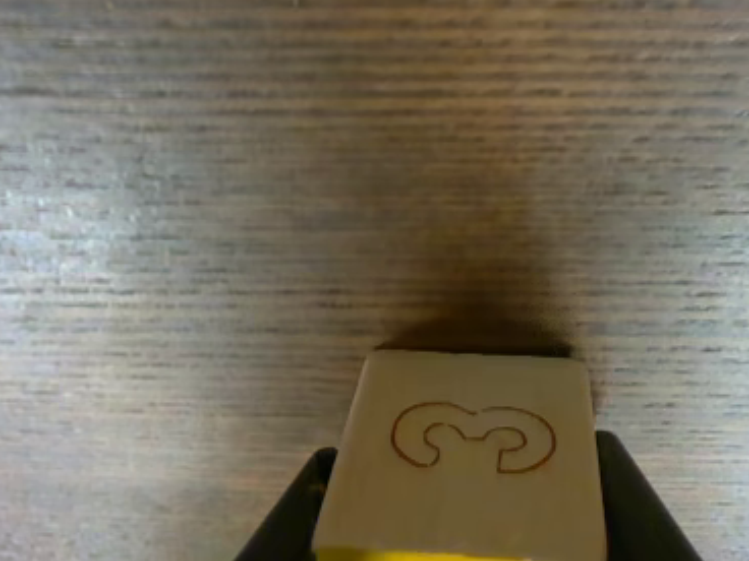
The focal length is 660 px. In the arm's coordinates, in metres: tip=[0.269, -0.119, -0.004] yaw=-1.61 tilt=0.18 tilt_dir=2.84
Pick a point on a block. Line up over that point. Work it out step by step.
Block: at (461, 519)
Spot straight below the gripper: (448, 438)
Offset right in the image ≈ 0.003 m
Offset up in the image ≈ 0.019 m, ignoring height (the point only appears below the landing spot because of the viewpoint)
Image right, in the arm's axes = (cos(yaw), sin(yaw)) = (cos(-1.61), sin(-1.61)) = (-0.039, -0.999)
Image up, in the arm's axes = (-sin(yaw), cos(yaw)) = (0.999, -0.039)
Move = offset right * image right + offset up * image up = 0.003 * (-0.039, -0.999) + 0.019 * (0.999, -0.039) = (0.019, -0.004) m
New position = tip + move = (0.269, -0.119) + (0.019, -0.004) = (0.288, -0.123) m
Length of the move = sqrt(0.019^2 + (-0.004)^2) = 0.019 m
Lined up to begin with (within 0.02 m)? 0.019 < 0.02, so yes
